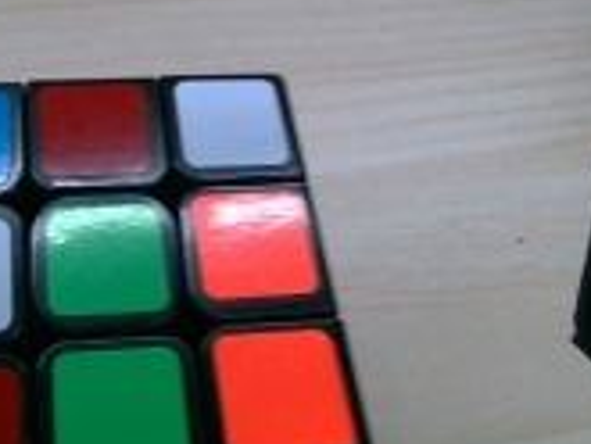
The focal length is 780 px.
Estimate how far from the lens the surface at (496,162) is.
0.188 m.

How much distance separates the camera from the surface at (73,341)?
0.087 m.

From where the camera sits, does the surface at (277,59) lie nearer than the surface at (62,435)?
No.

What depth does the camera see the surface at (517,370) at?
0.166 m.

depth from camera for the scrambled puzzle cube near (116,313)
0.089 m.

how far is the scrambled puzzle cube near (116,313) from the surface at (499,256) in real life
0.107 m.

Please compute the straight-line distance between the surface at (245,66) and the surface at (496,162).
0.061 m.

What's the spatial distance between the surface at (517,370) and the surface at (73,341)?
0.104 m.

